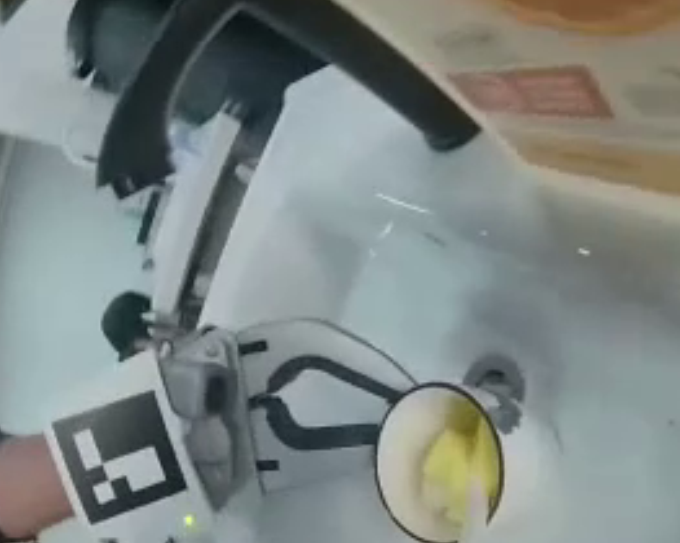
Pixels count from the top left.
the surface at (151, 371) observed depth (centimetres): 18.7
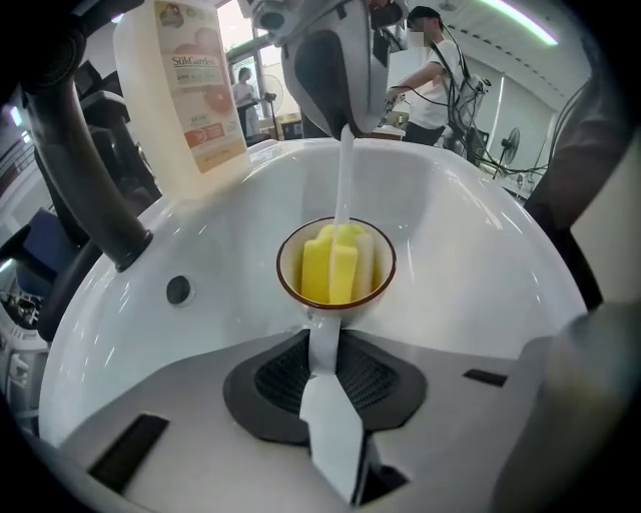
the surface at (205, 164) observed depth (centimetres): 11.3
